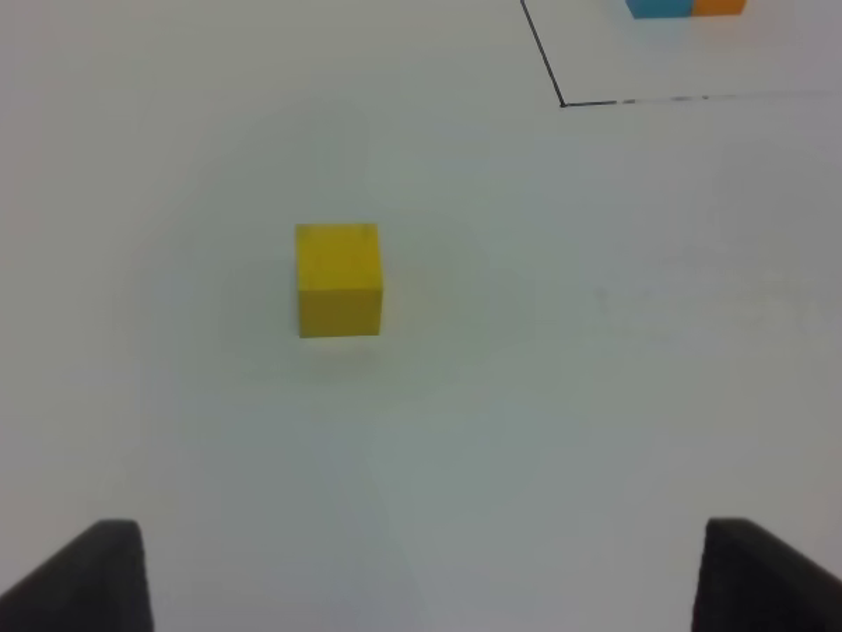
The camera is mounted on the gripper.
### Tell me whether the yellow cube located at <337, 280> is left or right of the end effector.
Left

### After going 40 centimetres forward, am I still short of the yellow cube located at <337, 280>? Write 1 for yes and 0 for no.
0

